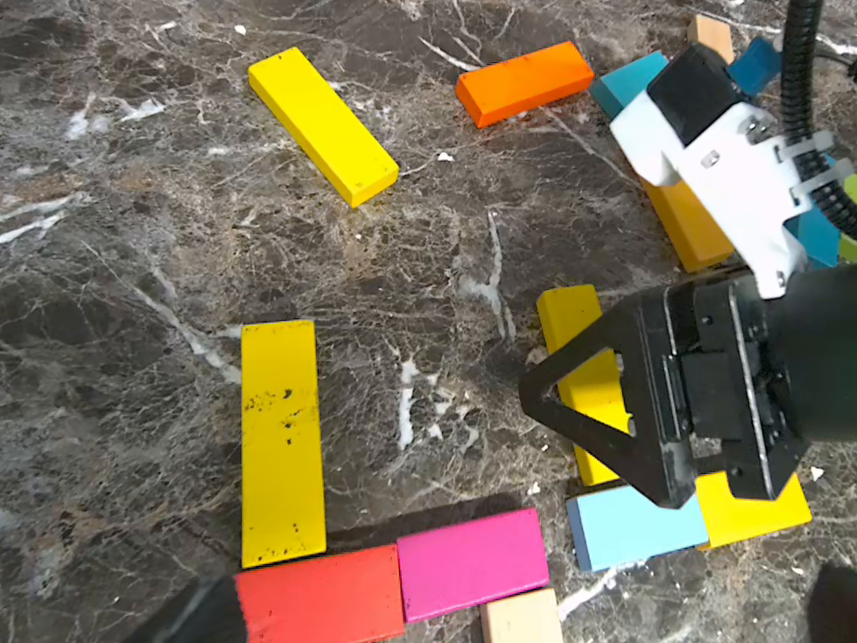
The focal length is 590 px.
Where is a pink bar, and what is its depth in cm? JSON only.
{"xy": [471, 563], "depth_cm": 23.6}
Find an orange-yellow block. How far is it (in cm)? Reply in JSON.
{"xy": [506, 88], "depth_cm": 35.9}
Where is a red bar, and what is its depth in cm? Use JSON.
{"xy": [325, 603], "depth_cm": 21.7}
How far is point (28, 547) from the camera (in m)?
0.211
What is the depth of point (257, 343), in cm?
25.1
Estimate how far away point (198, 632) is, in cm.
8.3
